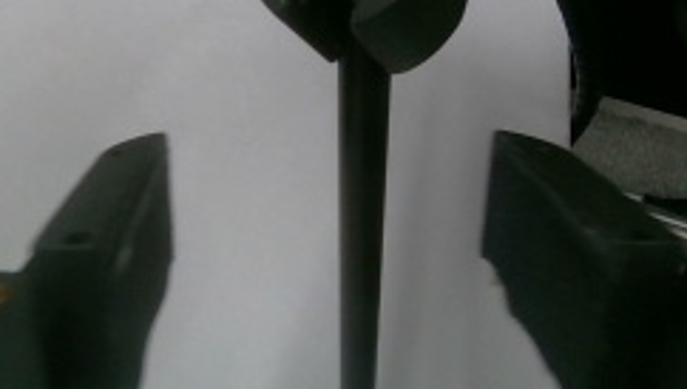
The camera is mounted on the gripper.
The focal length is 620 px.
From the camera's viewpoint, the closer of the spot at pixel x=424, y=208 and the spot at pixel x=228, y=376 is the spot at pixel x=228, y=376.
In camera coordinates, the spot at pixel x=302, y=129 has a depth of 29.1 cm.
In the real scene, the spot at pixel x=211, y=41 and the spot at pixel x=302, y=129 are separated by 8.1 cm, point to point.
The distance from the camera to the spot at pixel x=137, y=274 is 8.0 cm.
